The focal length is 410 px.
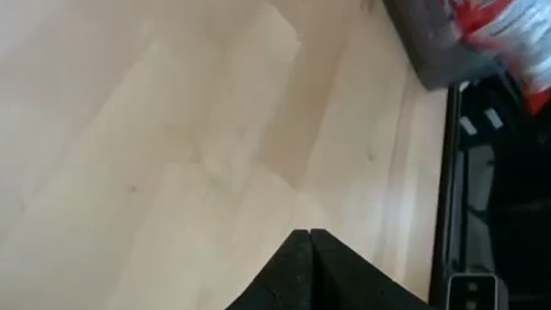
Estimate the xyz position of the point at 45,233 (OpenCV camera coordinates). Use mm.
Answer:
(-102, 35, 178)

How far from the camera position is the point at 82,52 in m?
0.214

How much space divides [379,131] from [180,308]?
0.267m

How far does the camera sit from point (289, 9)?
0.355 metres

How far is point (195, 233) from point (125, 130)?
68 millimetres

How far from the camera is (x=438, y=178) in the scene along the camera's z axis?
0.471 metres

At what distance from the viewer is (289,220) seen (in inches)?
11.27

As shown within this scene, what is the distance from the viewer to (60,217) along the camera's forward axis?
0.184 meters

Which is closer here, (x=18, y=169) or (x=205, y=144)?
(x=18, y=169)

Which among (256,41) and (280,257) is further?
(256,41)

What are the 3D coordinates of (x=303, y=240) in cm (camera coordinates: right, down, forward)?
(0.6, 2.0, 9.6)

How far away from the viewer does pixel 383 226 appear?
1.196ft

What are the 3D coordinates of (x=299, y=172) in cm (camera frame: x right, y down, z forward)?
(1.8, 1.3, 30.6)

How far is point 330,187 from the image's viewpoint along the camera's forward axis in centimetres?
32.7

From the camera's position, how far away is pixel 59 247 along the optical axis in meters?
0.180

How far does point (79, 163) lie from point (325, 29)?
26.3 cm

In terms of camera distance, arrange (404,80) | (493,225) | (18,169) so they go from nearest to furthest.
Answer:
(18,169) → (404,80) → (493,225)

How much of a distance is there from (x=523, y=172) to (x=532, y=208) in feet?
1.092

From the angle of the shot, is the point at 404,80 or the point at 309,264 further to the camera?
the point at 404,80

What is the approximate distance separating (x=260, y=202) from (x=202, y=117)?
67mm

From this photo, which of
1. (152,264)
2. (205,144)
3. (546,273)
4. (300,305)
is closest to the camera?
(300,305)

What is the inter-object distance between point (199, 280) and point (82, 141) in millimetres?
96

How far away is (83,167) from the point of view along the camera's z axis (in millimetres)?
198
